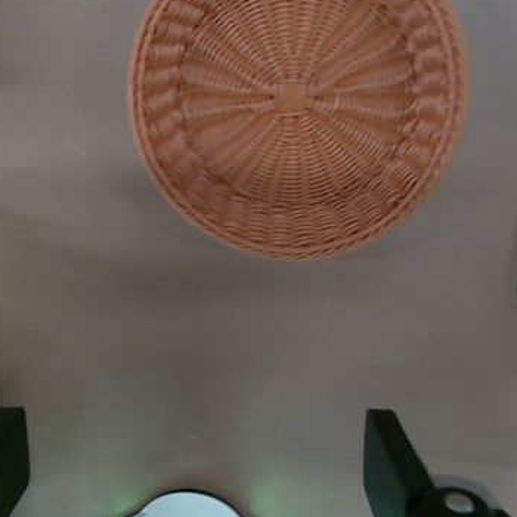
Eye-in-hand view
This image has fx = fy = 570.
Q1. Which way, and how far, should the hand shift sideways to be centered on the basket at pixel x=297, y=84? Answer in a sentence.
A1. Measured left/right from the fingertips, the basket at pixel x=297, y=84 sits 2.5 inches right.

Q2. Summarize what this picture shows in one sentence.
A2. A round, reddish-brown wicker basket sits on a plain grayish surface, with dark gripper fingers and part of a white rounded object at the bottom edge.

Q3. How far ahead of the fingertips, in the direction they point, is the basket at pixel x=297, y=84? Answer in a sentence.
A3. The along-axis distance from the fingertips to the basket at pixel x=297, y=84 works out to 15.5 inches.

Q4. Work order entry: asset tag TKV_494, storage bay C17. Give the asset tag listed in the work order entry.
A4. The asset tag is TKV_494.

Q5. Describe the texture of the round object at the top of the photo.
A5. It has a woven texture, with strands radiating out from the center.

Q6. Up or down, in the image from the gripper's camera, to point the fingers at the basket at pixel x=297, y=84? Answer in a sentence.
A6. From the wrist cam's viewpoint, getting the tool on the basket at pixel x=297, y=84 means going up.

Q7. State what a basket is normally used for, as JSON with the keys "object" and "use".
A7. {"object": "basket", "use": "holding or carrying items"}

